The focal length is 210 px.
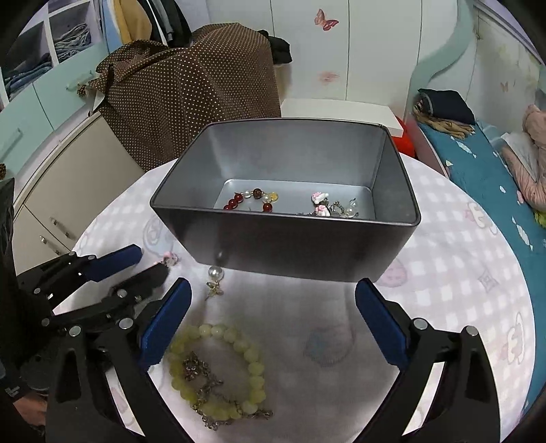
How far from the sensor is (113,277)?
0.15 metres

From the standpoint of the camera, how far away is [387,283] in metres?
0.13

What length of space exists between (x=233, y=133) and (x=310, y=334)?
0.522 ft

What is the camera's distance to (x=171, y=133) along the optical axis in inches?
22.17

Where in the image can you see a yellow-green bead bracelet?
(218, 371)

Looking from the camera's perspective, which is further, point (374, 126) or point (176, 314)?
point (374, 126)

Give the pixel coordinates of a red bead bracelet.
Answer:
(253,199)

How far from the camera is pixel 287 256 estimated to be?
117 mm

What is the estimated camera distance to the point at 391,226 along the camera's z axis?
0.08 meters

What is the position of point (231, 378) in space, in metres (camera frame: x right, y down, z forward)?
(-0.026, 0.098, 0.103)

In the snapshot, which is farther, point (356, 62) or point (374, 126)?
point (356, 62)

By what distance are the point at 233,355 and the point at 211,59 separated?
61.7cm

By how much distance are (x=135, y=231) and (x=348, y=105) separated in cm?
116.8

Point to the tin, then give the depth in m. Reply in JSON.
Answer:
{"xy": [290, 245], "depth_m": 0.107}

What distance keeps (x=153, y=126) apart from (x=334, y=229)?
713 mm

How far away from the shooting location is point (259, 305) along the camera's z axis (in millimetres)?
133

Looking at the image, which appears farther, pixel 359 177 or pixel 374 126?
pixel 359 177

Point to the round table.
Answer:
[461, 290]

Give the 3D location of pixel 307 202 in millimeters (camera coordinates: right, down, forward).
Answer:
(30, -17, 179)

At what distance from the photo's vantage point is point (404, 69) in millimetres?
746

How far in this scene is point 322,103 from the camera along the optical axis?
1.00 metres
